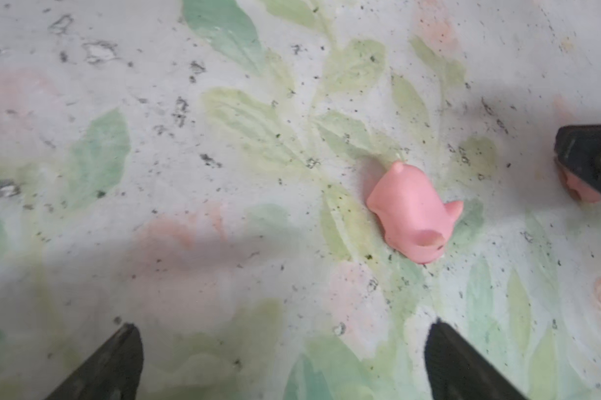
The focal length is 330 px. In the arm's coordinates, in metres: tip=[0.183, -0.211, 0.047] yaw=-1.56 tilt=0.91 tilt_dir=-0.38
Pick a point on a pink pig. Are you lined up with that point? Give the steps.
Pink pig: at (418, 222)
Going straight down, the gripper lands at: (240, 333)
Gap right in the image ≈ 0.076 m
Gap up in the image ≈ 0.041 m
Image right, in the arm's axes = (cos(yaw), sin(yaw)) = (cos(-1.56), sin(-1.56)) = (0.011, -1.000)
Image up, in the arm's axes = (-sin(yaw), cos(yaw)) = (1.000, 0.011)
Move = gap right × image right + gap up × image up = 0.076 × (0.011, -1.000) + 0.041 × (1.000, 0.011) = (0.042, -0.076) m
Target = tip + move = (0.183, -0.211) + (0.042, -0.076) = (0.225, -0.287) m
Distance to move = √(0.042² + (-0.076)²) = 0.087 m
Lined up (within 0.02 m)? 0.087 ≥ 0.02, so no
